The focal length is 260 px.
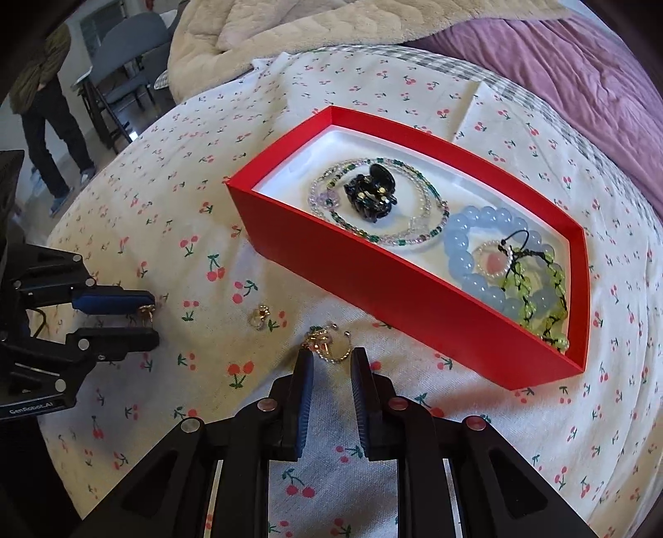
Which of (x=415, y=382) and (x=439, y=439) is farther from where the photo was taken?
(x=415, y=382)

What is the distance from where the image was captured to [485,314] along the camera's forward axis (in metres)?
0.08

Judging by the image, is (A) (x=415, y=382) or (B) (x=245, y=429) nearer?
(B) (x=245, y=429)

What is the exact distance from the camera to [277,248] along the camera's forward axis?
0.13 m

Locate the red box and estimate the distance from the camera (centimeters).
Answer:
[397, 285], 9.4 centimeters

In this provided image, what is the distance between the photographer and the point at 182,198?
17.7cm

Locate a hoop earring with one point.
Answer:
(325, 343)

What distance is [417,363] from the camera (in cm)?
11.8

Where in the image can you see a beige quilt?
(289, 29)

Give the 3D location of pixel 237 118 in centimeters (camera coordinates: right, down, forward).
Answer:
(-11.1, -20.3, 23.4)

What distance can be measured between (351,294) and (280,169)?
77 millimetres

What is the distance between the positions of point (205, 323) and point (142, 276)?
72 mm

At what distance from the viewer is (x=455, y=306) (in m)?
0.08

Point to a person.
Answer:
(42, 103)

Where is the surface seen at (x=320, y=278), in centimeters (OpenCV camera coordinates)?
(-0.6, -0.6, 12.8)

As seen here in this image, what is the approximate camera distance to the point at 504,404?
104mm

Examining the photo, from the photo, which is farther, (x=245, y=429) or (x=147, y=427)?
(x=147, y=427)

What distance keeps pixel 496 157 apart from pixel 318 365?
240 millimetres

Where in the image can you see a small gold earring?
(260, 317)

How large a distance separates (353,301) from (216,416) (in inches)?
3.70

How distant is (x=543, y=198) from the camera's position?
10.0cm

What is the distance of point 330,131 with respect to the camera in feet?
0.47
